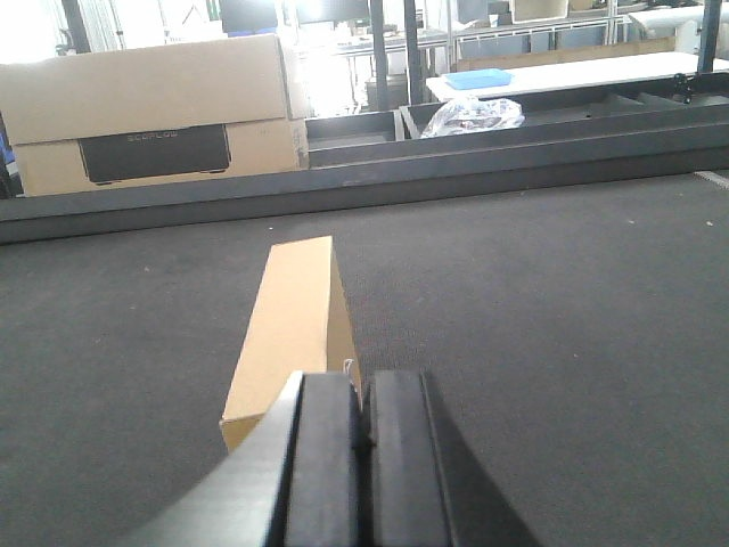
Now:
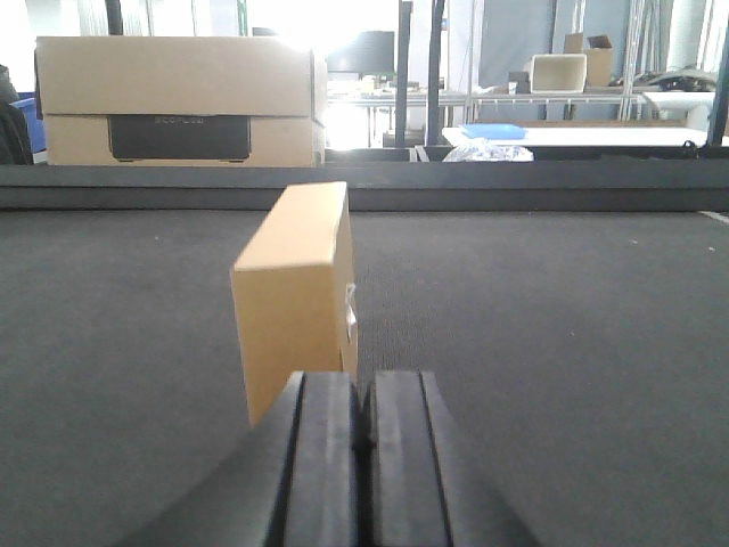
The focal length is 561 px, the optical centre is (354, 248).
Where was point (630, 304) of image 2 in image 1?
[631, 309]
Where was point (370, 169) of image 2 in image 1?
[356, 165]
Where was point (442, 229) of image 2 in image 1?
[435, 225]
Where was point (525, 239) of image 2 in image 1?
[520, 230]
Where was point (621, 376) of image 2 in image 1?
[627, 407]
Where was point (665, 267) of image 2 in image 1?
[664, 254]
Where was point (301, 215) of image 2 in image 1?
[289, 303]
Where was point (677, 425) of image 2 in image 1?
[685, 467]
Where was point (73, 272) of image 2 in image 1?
[67, 325]
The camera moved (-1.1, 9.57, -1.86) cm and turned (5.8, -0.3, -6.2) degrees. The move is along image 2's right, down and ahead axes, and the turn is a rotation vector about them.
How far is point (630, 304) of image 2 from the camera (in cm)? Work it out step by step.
In image 1: (631, 309)
Lens distortion: small
Corrected for the turn = (631, 309) rotated by (-5.8, 0.3, 6.2) degrees = (629, 398)
Disparity in y = 398 − 304 = 94 px
Pixels from centre = 398 − 248 = 150 px
Depth = (focal length × move down − pixels from centre × move ahead) ÷ disparity = (561 × 9.57 − 150 × (-1.86)) ÷ 94 = (5368.77 − (-279)) ÷ 94 = 5647.77 ÷ 94 = 60.1 cm
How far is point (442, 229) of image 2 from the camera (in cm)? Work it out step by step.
In image 1: (435, 225)
Lens distortion: small
Corrected for the turn = (435, 225) rotated by (-5.8, 0.3, 6.2) degrees = (437, 291)
Disparity in y = 291 − 229 = 62 px
Pixels from centre = 291 − 248 = 43 px
Depth = (focal length × move down − pixels from centre × move ahead) ÷ disparity = (561 × 9.57 − 43 × (-1.86)) ÷ 62 = (5368.77 − (-79.98)) ÷ 62 = 5448.75 ÷ 62 = 87.9 cm
